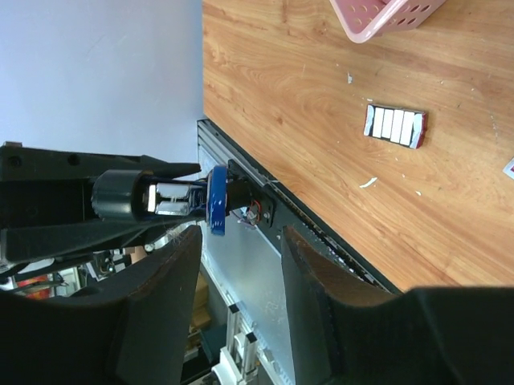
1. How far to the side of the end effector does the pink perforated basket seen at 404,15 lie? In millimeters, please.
132 mm to the right
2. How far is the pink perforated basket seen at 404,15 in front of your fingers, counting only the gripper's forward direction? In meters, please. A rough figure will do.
approximately 0.20 m
